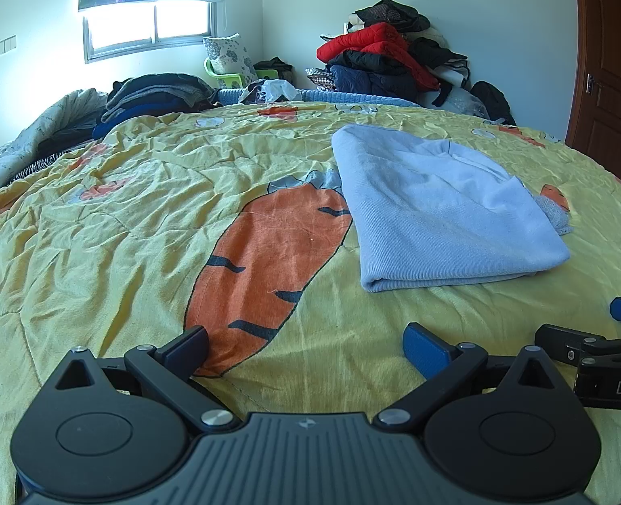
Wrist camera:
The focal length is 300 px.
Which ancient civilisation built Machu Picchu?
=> Machu Picchu was built by the Inca.
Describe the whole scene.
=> A folded, pale garment lies on a wrinkled yellow bedspread printed with orange carrots, with a dark gripper in the foreground. Piles of clothes and fabric sit behind it, including a tall heap with something bright red in it. A window is at the upper left and a brown door is at the right edge.
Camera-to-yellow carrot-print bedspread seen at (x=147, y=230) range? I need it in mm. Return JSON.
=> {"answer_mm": 228}
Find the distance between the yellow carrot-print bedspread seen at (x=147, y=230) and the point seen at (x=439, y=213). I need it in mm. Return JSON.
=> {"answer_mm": 232}
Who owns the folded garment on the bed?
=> The photo can't tell.
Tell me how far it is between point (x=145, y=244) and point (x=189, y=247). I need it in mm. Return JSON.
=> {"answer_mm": 42}
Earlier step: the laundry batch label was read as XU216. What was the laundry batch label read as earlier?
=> The laundry batch label was read as XU216.
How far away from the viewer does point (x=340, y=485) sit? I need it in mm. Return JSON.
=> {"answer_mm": 39}
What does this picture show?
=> It shows a gripper in front of a bed with a yellow carrot-print cover, a folded pale garment on top and heaps of clothes behind.
